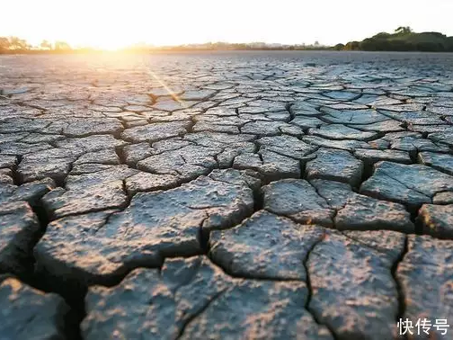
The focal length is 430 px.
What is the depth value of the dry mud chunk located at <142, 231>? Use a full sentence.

By my estimate, the dry mud chunk located at <142, 231> is 56.9 cm from the camera.

